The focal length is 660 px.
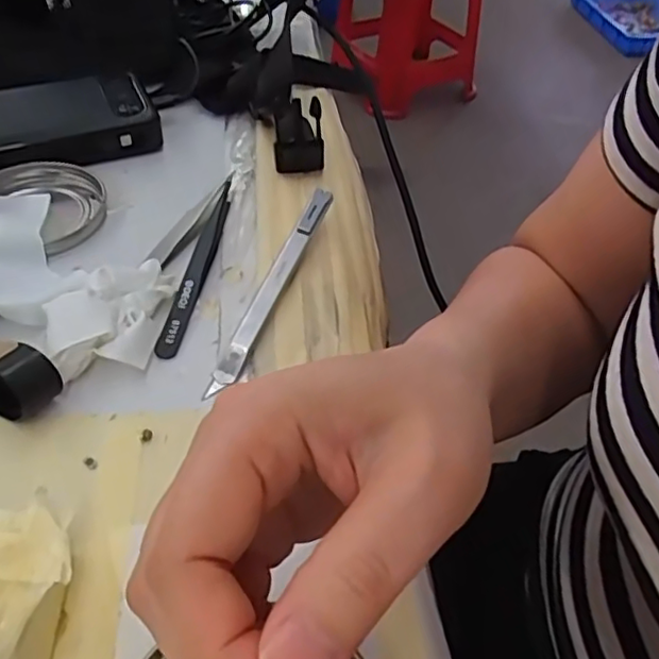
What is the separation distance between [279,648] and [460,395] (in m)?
0.082

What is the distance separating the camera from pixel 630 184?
28.3 centimetres

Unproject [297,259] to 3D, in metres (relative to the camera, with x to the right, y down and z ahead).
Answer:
(-0.017, -0.036, 0.339)

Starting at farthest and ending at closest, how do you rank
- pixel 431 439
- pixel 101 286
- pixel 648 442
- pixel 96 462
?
pixel 101 286, pixel 96 462, pixel 648 442, pixel 431 439

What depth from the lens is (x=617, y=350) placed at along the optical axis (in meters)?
0.251

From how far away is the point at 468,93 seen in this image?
7.084 ft

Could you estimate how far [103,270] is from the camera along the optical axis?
0.312 metres

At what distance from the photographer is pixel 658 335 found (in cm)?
22.7

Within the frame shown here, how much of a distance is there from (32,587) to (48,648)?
0.033 meters

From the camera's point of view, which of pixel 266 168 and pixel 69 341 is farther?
pixel 266 168

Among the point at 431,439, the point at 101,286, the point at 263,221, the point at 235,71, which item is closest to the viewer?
the point at 431,439

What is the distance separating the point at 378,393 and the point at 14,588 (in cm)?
12.4

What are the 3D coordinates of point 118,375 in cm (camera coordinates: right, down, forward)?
(-9.4, 2.1, 29.1)

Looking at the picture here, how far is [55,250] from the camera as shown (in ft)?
1.143

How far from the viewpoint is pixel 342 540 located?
0.493 feet

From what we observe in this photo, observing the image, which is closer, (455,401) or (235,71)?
(455,401)

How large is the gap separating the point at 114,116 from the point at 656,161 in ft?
0.992

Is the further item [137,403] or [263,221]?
[263,221]

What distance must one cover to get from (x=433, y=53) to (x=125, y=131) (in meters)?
2.042

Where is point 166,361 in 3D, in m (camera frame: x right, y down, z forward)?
(-0.075, 0.015, 0.300)

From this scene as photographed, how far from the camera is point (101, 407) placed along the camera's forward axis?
281mm

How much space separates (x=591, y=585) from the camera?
310mm

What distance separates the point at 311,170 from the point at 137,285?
0.461ft
